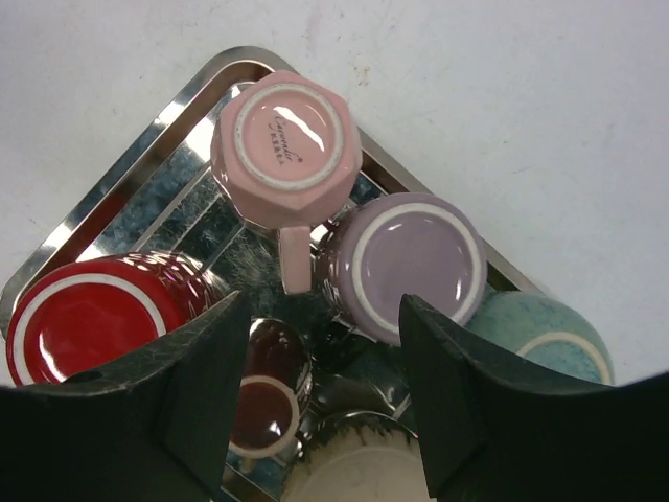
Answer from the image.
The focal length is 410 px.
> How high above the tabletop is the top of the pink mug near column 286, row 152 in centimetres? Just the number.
11.3
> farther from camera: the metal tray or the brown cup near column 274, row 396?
metal tray
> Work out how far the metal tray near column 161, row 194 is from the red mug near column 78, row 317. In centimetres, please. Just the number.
11.1
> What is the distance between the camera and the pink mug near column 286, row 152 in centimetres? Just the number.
18.0
